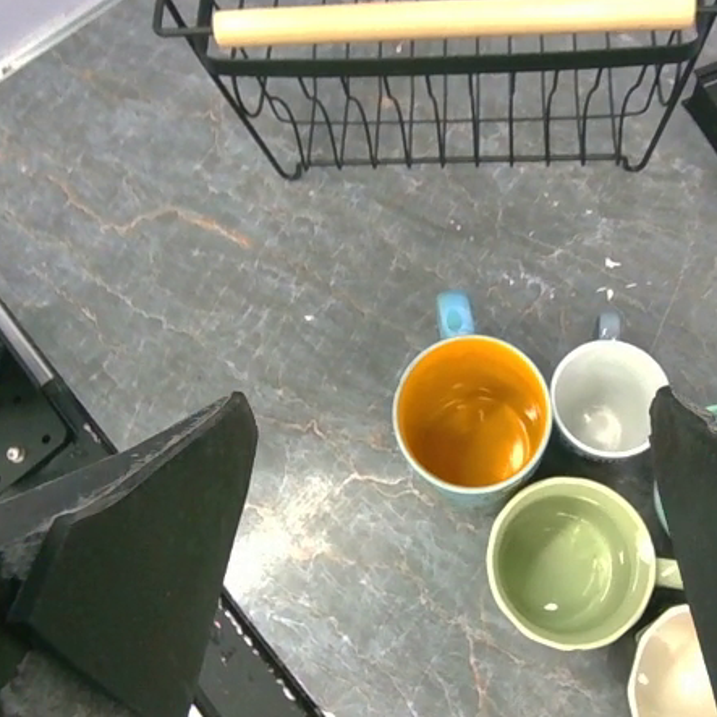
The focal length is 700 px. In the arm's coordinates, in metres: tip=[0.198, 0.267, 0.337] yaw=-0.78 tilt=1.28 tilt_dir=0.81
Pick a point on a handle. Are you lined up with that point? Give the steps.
Handle: pixel (625, 12)
Where the gripper would land if lowered vertically: (478, 552)
Gap right in the image ~ 0.080 m
Gap up in the image ~ 0.242 m
Image right, in the arm's axes = (cos(yaw), sin(yaw)) = (cos(-0.78), sin(-0.78)) = (0.711, -0.703)
Image up, in the arm's axes = (-sin(yaw), cos(yaw)) = (0.703, 0.711)
Move = gap right * image right + gap up * image up = 0.080 * (0.711, -0.703) + 0.242 * (0.703, 0.711) = (0.227, 0.116) m
Target = tip + move = (0.198, 0.267) + (0.227, 0.116) = (0.425, 0.383) m
Length of the move = sqrt(0.227**2 + 0.116**2) = 0.255 m
Lined up (within 0.02 m)? 0.255 >= 0.02, so no
